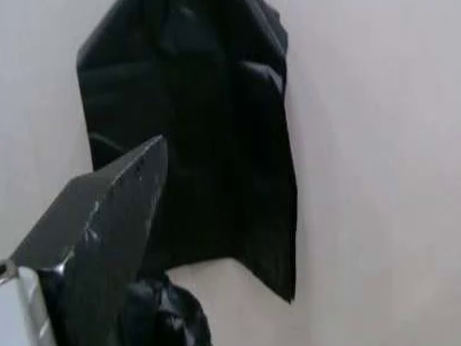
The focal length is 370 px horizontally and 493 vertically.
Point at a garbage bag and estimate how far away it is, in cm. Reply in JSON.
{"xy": [182, 63], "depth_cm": 49.3}
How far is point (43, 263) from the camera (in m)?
0.070
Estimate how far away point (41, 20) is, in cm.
51.3
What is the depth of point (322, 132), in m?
0.522
